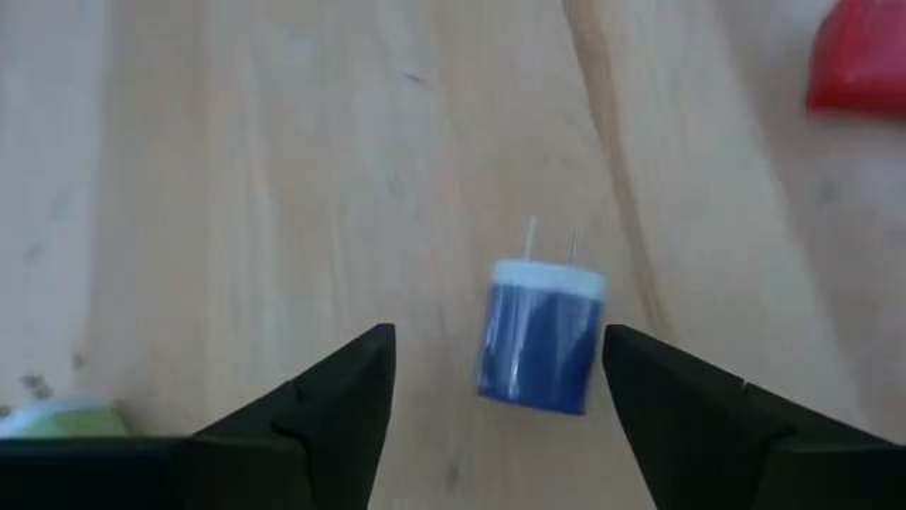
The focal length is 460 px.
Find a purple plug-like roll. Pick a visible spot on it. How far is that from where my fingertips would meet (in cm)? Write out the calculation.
Where the fingertips would meet: pixel (499, 339), depth ≈ 11.0 cm
Purple plug-like roll: pixel (538, 337), depth ≈ 10.8 cm
Forward = object depth − fingertip depth = 10.8 − 11.0 = -0.2 cm
Right of the fingertips ≈ 0.9 cm
Down from the fingertips ≈ -0.1 cm
Total distance = √(forward² + right² + down²) = √((-0.2)² + 0.9² + (-0.1)²) = 0.9 cm
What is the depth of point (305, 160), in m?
0.163
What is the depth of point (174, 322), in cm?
15.5
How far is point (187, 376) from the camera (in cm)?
15.0
